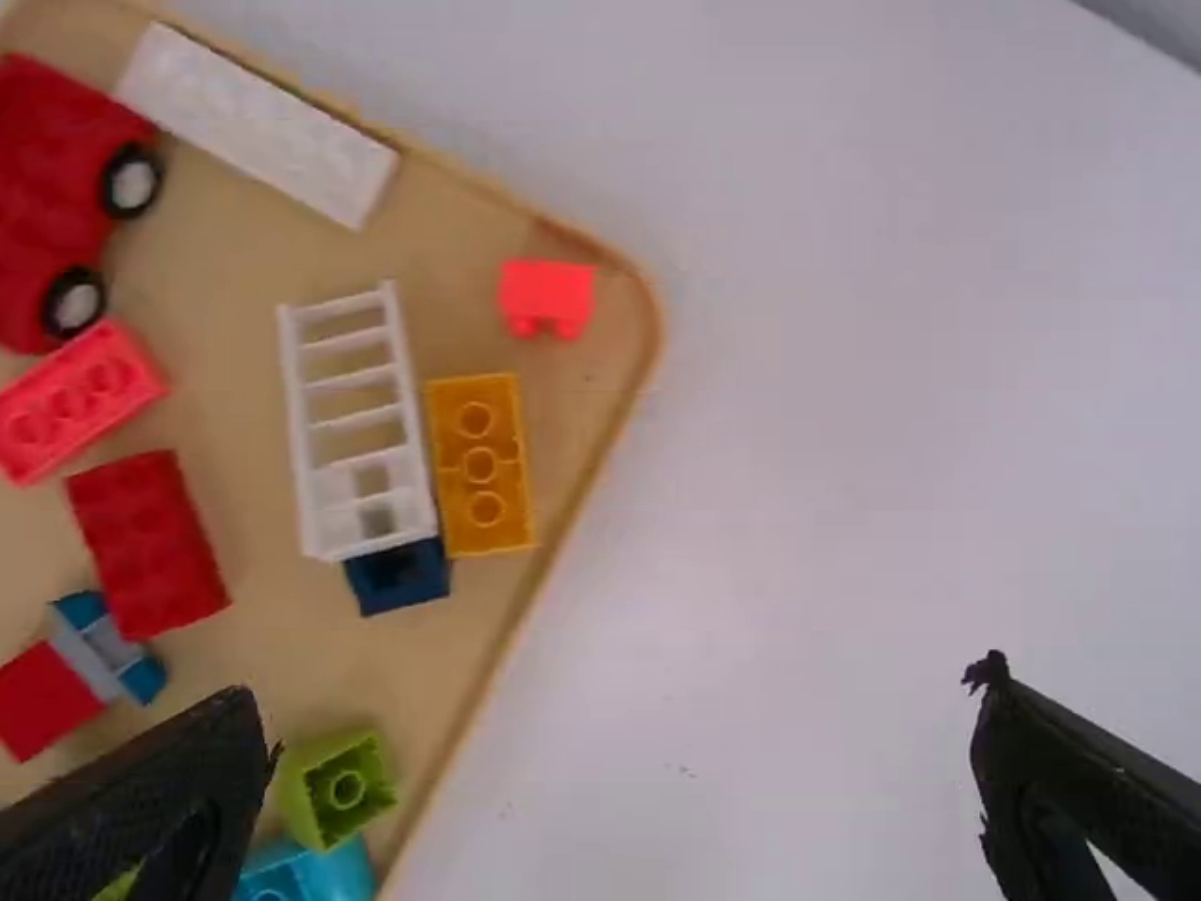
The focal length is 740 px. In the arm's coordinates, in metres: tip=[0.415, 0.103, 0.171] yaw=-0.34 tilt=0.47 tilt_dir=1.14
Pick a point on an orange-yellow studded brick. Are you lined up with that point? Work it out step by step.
Orange-yellow studded brick: at (485, 464)
Going straight down, the gripper lands at: (596, 549)
Error right in the picture ≈ -0.041 m
Error up in the picture ≈ 0.034 m
Picture right, in the arm's axes = (cos(yaw), sin(yaw)) = (cos(-0.34), sin(-0.34)) = (0.943, -0.333)
Picture up, in the arm's axes = (-sin(yaw), cos(yaw)) = (0.333, 0.943)
Move = error right · picture right + error up · picture up = -0.041 · (0.943, -0.333) + 0.034 · (0.333, 0.943) = (-0.027, 0.046) m
New position = tip + move = (0.415, 0.103) + (-0.027, 0.046) = (0.388, 0.149) m
Distance to move = √((-0.027)² + 0.046²) = 0.053 m
Lined up (within 0.02 m)? 0.053 ≥ 0.02, so no
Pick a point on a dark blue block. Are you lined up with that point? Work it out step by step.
Dark blue block: at (396, 580)
Going straight down, the gripper lands at: (596, 549)
Error right in the picture ≈ -0.071 m
Error up in the picture ≈ -0.006 m
Picture right, in the arm's axes = (cos(yaw), sin(yaw)) = (cos(-0.34), sin(-0.34)) = (0.943, -0.333)
Picture up, in the arm's axes = (-sin(yaw), cos(yaw)) = (0.333, 0.943)
Move = error right · picture right + error up · picture up = -0.071 · (0.943, -0.333) + (-0.006) · (0.333, 0.943) = (-0.069, 0.018) m
New position = tip + move = (0.415, 0.103) + (-0.069, 0.018) = (0.346, 0.121) m
Distance to move = √((-0.069)² + 0.018²) = 0.071 m
Lined up (within 0.02 m)? 0.071 ≥ 0.02, so no
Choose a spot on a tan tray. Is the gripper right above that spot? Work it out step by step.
Tan tray: at (244, 440)
Going straight down, the gripper lands at: (596, 549)
Error right in the picture ≈ -0.136 m
Error up in the picture ≈ 0.044 m
Picture right, in the arm's axes = (cos(yaw), sin(yaw)) = (cos(-0.34), sin(-0.34)) = (0.943, -0.333)
Picture up, in the arm's axes = (-sin(yaw), cos(yaw)) = (0.333, 0.943)
Move = error right · picture right + error up · picture up = -0.136 · (0.943, -0.333) + 0.044 · (0.333, 0.943) = (-0.114, 0.087) m
New position = tip + move = (0.415, 0.103) + (-0.114, 0.087) = (0.301, 0.190) m
Distance to move = √((-0.114)² + 0.087²) = 0.143 m
Lined up (within 0.02 m)? 0.143 ≥ 0.02, so no
